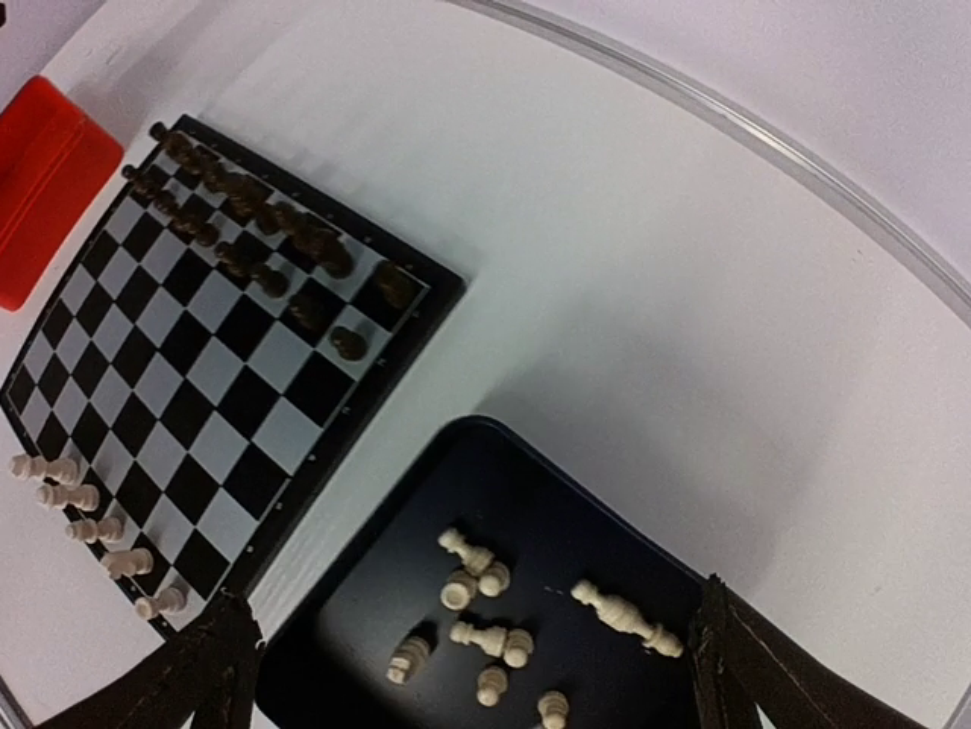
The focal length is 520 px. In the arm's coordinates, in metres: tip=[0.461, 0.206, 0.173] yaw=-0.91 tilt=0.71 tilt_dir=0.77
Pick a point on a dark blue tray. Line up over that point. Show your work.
Dark blue tray: at (364, 608)
Spot straight below the gripper: (506, 546)
Error right in the picture ≈ -0.078 m
Error up in the picture ≈ -0.035 m
Picture right, in the arm's axes = (cos(yaw), sin(yaw)) = (cos(-0.91), sin(-0.91)) = (0.614, -0.790)
Picture up, in the arm's axes = (-sin(yaw), cos(yaw)) = (0.790, 0.614)
Move = error right × picture right + error up × picture up = -0.078 × (0.614, -0.790) + (-0.035) × (0.790, 0.614) = (-0.076, 0.040) m
Goal = tip + move = (0.461, 0.206) + (-0.076, 0.040) = (0.385, 0.246) m
Length of the move = √((-0.076)² + 0.040²) = 0.086 m
Lined up before moving (within 0.02 m)? 0.086 ≥ 0.02, so no
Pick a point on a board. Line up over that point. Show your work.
Board: at (228, 378)
Spot straight below the gripper: (506, 546)
Error right in the picture ≈ -0.158 m
Error up in the picture ≈ 0.092 m
Picture right, in the arm's axes = (cos(yaw), sin(yaw)) = (cos(-0.91), sin(-0.91)) = (0.614, -0.790)
Picture up, in the arm's axes = (-sin(yaw), cos(yaw)) = (0.790, 0.614)
Move = error right × picture right + error up × picture up = -0.158 × (0.614, -0.790) + 0.092 × (0.790, 0.614) = (-0.024, 0.181) m
Goal = tip + move = (0.461, 0.206) + (-0.024, 0.181) = (0.437, 0.387) m
Length of the move = √((-0.024)² + 0.181²) = 0.183 m
Lined up before moving (within 0.02 m)? 0.183 ≥ 0.02, so no
